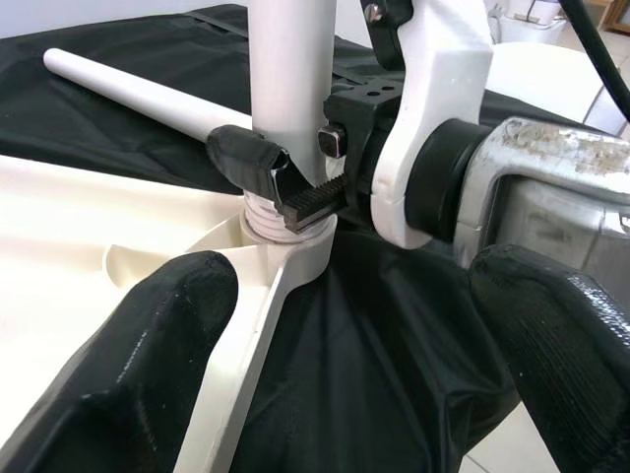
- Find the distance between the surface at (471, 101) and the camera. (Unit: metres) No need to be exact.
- 0.13 metres.
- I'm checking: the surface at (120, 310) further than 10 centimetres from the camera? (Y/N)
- N.
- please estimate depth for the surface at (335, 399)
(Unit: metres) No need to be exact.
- 0.15 metres.
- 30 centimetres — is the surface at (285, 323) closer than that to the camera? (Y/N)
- Y.
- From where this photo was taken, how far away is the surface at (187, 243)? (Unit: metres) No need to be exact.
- 0.19 metres.
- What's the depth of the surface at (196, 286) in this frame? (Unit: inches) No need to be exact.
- 3 inches.
